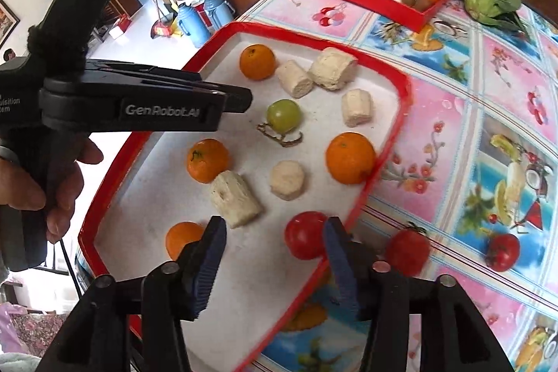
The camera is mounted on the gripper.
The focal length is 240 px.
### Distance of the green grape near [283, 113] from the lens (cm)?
18.0

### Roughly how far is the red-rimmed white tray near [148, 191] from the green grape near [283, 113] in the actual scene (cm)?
15.0

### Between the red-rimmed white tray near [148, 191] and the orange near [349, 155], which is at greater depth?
red-rimmed white tray

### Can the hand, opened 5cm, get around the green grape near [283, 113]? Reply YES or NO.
YES.

